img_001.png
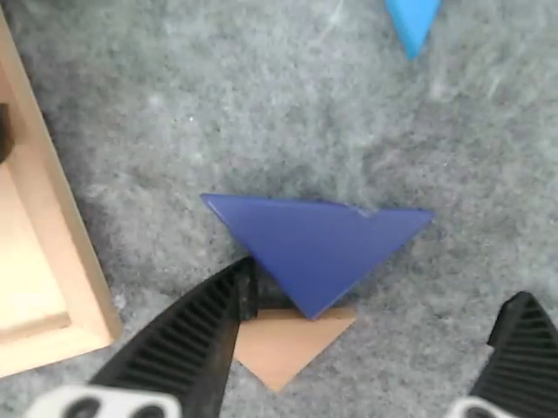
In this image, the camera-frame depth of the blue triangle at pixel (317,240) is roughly 0.112 metres.
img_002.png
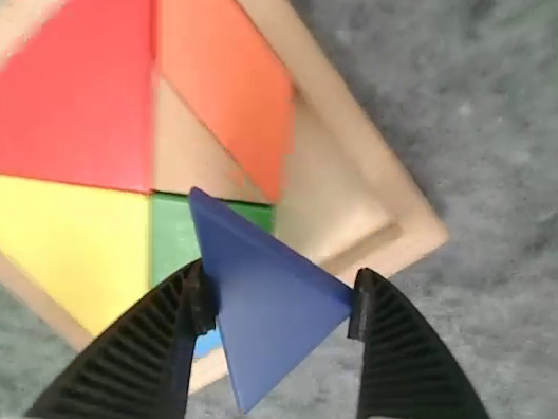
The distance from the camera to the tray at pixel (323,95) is 0.129 metres.
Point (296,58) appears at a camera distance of 0.126 metres.
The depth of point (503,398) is 0.171 metres.
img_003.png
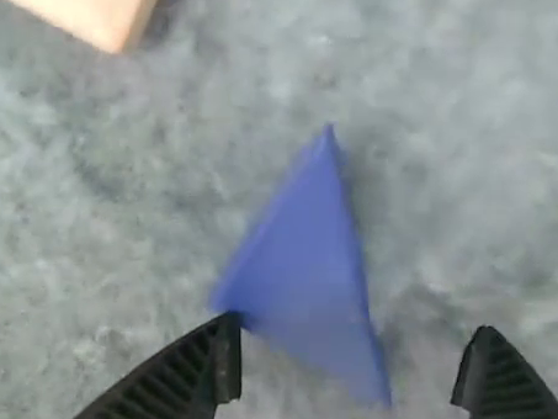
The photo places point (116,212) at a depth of 0.121 metres.
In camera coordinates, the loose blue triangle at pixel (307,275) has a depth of 0.116 metres.
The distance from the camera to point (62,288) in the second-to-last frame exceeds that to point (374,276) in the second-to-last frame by 0.035 metres.
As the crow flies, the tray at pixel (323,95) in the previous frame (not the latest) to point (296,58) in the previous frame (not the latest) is 0.012 metres.
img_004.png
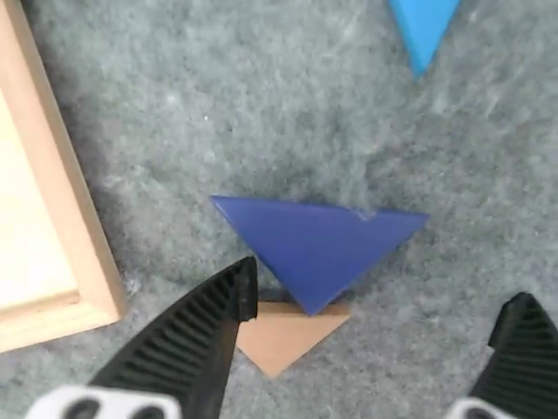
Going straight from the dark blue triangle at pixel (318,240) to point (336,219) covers 0.008 metres.
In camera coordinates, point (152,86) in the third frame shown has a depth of 0.110 metres.
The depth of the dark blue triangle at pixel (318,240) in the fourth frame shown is 0.118 metres.
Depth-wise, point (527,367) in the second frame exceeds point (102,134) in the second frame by 0.031 metres.
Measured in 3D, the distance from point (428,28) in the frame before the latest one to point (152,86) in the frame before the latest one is 0.053 metres.
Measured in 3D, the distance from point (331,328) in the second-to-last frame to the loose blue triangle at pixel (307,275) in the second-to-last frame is 0.014 metres.
